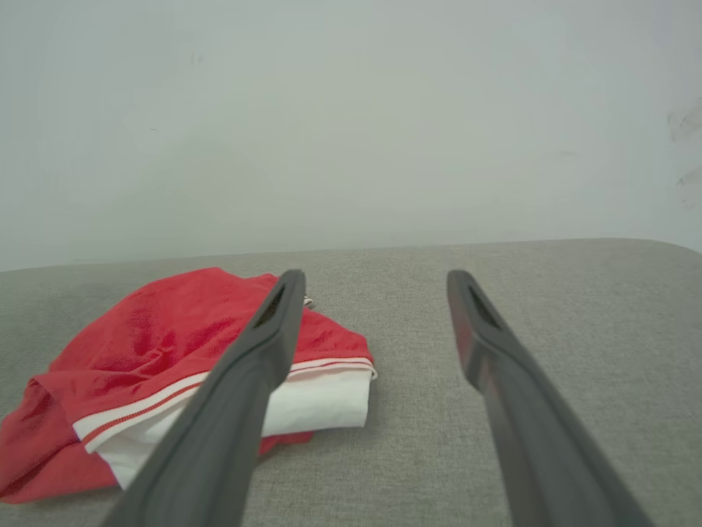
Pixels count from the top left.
> Tell me the distance from the camera to the point at column 133, row 54. Give it in inches. Answer in JSON.
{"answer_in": 21.4}
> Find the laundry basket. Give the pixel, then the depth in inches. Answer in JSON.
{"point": null, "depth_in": null}
> Where in the image do you see the garment, and how far from the camera (in inches)? Answer in JSON.
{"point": [159, 344], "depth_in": 9.4}
